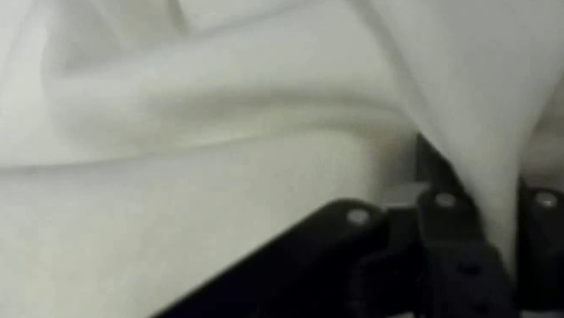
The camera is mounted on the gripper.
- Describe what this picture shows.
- A close-up of folded and draped white fabric, with black gripper parts at the lower right holding or pressing against part of it.
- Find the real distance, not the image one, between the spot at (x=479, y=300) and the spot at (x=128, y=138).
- Approx. 15.0 centimetres.
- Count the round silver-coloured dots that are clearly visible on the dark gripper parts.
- There are three round silver-coloured dots.
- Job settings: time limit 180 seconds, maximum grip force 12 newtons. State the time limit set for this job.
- 180 seconds
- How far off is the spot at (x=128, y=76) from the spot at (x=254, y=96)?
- Approx. 4.5 centimetres.
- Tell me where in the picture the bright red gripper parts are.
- The gripper parts are black, not bright red, and they are at the lower right.
